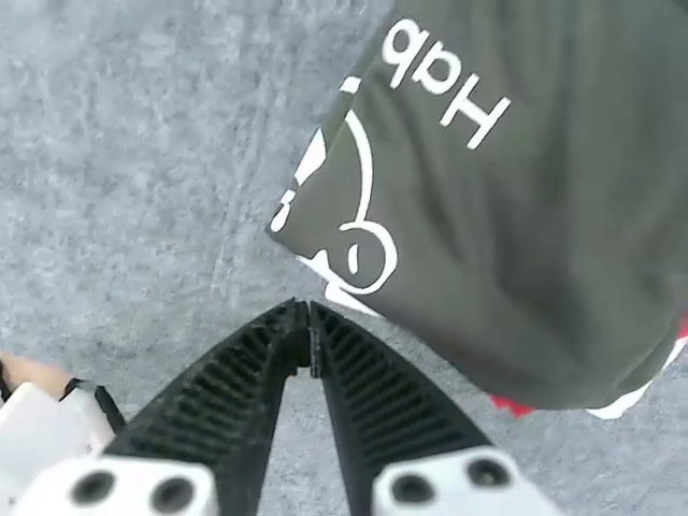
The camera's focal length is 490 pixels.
The distance between the camera and the top dark green shirt near column 517, row 216 comes out to 17.4cm.
In camera coordinates, the spot at column 402, row 325 has a depth of 19.5cm.
Depth comparison of the spot at column 311, row 294 and the spot at column 304, row 20: the farther is the spot at column 311, row 294.
A straight line from the spot at column 135, row 319 to the top dark green shirt near column 517, row 216 would be 19.0cm long.
Depth-wise, of the spot at column 134, row 488 and the spot at column 481, row 217, the nearer is the spot at column 134, row 488.
